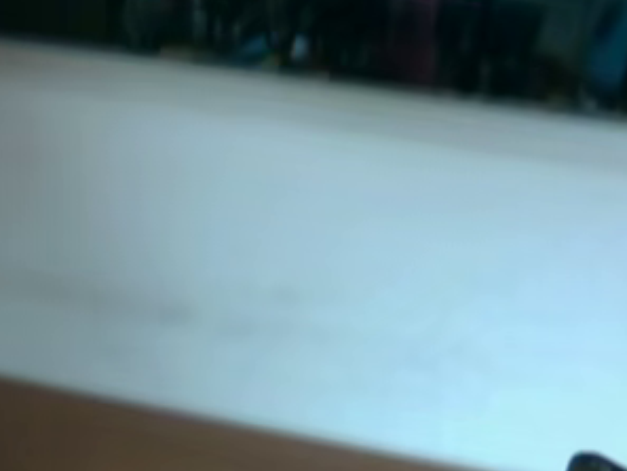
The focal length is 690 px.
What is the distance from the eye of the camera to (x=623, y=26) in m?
1.19

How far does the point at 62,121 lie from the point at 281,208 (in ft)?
0.80

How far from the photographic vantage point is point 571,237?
2.263 ft

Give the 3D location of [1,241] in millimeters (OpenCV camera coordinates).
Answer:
(-352, 7, 736)

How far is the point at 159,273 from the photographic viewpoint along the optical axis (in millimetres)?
736

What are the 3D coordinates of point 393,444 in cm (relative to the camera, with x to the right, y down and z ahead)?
(8.8, 23.7, 78.9)

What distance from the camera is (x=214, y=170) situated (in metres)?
0.69

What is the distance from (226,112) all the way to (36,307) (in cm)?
32.5

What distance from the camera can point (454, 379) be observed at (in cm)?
75.4

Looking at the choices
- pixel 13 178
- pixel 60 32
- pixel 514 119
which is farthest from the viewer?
pixel 60 32

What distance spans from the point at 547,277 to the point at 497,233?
0.227 ft

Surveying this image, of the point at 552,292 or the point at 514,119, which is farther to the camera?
the point at 552,292

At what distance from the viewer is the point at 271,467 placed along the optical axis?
714mm

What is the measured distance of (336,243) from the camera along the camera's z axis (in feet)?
2.33

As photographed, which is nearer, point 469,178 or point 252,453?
point 469,178

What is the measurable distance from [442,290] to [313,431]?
0.722ft

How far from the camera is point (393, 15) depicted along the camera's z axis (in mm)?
1215

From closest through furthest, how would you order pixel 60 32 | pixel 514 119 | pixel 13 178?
pixel 514 119 < pixel 13 178 < pixel 60 32

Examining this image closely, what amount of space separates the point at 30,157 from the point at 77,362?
9.85 inches

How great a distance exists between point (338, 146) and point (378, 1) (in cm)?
62.9

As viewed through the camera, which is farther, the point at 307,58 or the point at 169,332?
the point at 307,58

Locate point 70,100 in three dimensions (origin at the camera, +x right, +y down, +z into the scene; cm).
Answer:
(-24.7, -13.7, 67.3)

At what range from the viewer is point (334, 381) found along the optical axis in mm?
767
